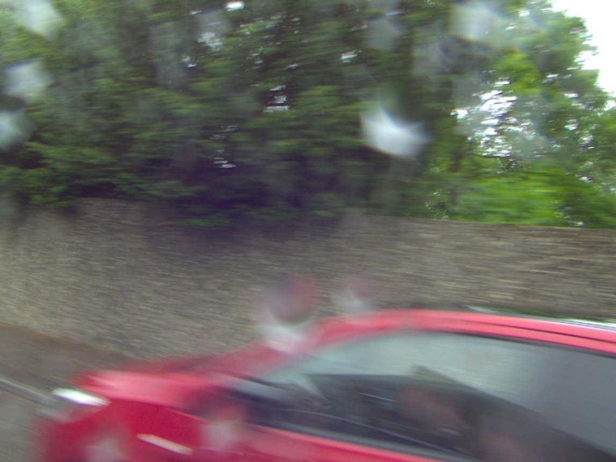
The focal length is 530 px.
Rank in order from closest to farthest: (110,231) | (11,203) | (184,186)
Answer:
(184,186)
(110,231)
(11,203)

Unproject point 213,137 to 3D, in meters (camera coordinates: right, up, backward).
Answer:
(-1.02, 0.97, -5.66)

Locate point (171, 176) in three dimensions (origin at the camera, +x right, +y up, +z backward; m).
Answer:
(-1.63, 0.64, -6.22)

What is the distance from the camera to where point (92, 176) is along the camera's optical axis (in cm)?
568

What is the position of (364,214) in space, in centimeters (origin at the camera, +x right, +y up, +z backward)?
(63, 18, -629)

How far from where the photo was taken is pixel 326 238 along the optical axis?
20.8ft

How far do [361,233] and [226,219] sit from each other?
164 cm

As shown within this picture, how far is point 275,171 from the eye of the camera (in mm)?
5404

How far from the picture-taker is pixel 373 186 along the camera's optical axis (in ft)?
21.7

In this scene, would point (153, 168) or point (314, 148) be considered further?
point (153, 168)

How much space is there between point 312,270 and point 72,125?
10.2ft

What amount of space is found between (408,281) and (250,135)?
7.42ft

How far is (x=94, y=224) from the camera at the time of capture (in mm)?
7895

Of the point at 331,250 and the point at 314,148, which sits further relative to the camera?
the point at 331,250

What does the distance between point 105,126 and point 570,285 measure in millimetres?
4882

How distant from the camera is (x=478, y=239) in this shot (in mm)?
5706

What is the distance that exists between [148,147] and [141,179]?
1.84 feet

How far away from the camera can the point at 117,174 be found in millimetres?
5786

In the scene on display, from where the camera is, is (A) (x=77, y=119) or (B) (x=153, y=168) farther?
(B) (x=153, y=168)

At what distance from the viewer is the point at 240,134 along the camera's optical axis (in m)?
5.74

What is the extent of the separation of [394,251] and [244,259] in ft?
6.20

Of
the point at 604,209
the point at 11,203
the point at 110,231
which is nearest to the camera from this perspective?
the point at 110,231

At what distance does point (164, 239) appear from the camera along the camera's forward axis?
24.0 feet
